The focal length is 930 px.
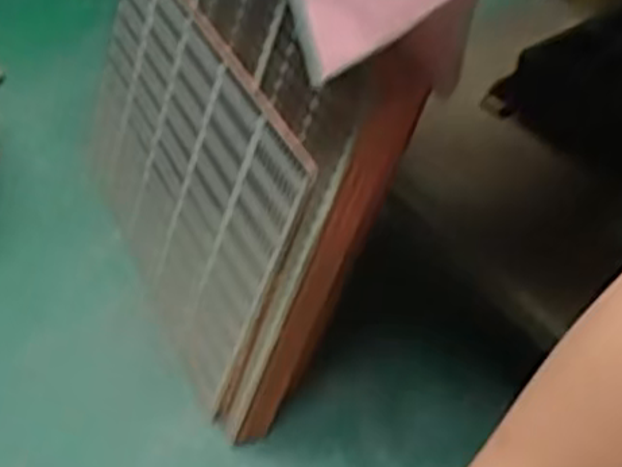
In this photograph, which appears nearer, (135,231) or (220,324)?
(220,324)

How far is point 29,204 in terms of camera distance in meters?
1.149

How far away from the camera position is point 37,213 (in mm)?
1143

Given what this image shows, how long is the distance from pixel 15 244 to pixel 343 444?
460 mm

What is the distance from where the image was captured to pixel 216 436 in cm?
87.6

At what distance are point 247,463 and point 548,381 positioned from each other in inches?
23.10

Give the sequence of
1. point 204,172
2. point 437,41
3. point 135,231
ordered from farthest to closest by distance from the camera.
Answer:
point 135,231 → point 204,172 → point 437,41

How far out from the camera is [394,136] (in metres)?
0.712

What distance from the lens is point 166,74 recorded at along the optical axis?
3.202ft

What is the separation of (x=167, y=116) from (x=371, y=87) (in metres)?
0.353

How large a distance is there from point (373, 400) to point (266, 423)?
10.2cm

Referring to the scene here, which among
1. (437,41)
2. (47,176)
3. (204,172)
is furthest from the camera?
(47,176)

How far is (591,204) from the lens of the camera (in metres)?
0.890

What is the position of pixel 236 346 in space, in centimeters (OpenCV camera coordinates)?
(-7.0, 10.6, 86.8)

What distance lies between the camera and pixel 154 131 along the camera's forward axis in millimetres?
1002

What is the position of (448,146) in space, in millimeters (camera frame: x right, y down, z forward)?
(133, -85, 924)

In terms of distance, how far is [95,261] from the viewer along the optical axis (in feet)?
3.498

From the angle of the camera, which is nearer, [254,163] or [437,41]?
[437,41]

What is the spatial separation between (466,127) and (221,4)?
0.929 feet

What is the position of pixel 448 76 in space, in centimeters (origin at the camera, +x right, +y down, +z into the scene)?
(10.0, -11.4, 69.2)

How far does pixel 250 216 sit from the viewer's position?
32.95 inches

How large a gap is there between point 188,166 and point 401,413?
1.077 ft

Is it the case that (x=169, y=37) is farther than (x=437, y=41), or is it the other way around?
(x=169, y=37)
